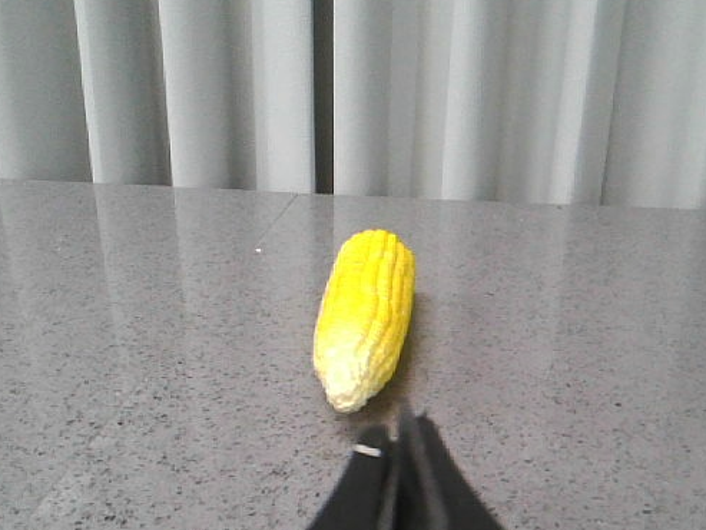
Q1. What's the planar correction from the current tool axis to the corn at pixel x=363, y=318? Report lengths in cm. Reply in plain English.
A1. Move 1.6 centimetres to the left and 6.2 centimetres down.

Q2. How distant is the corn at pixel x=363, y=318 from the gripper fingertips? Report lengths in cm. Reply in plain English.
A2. approx 21.9 centimetres

